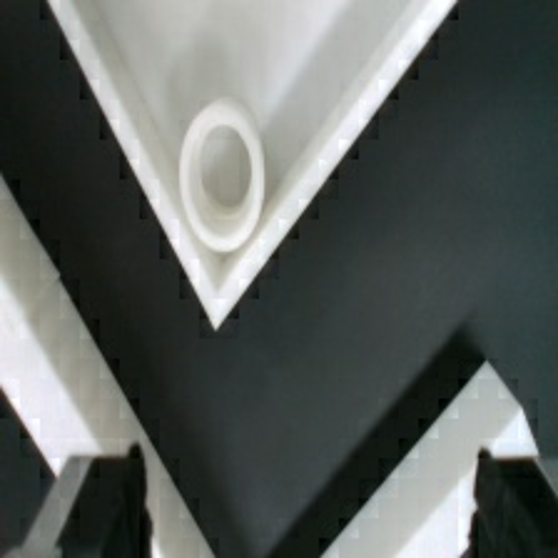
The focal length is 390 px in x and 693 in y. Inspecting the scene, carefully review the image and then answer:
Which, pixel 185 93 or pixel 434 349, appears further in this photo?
pixel 434 349

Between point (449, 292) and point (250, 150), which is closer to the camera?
point (250, 150)

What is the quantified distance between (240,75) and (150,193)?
1.91 inches

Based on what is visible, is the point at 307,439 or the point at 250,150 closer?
the point at 250,150

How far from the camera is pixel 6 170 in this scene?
0.577ft

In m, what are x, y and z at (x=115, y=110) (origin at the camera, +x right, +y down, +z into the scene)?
(-0.063, -0.035, 0.148)

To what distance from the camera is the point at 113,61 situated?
0.16 metres

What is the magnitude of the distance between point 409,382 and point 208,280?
10.6 cm

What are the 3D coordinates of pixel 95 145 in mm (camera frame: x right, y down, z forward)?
(-83, -32, 176)

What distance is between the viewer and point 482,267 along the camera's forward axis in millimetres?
195

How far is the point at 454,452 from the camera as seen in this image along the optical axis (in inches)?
7.23

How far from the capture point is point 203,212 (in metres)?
0.17

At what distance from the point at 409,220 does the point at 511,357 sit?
71mm

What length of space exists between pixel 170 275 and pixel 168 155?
0.03 meters

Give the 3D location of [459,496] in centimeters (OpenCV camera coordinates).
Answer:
(8.2, 5.8, 18.3)

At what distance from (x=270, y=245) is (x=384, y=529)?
9.5cm

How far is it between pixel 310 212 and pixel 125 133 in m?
0.08

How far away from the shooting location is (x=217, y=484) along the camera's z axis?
205 mm

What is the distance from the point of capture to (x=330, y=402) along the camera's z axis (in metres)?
0.20

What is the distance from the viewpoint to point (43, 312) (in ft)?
0.54

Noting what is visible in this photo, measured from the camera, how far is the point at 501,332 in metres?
0.20
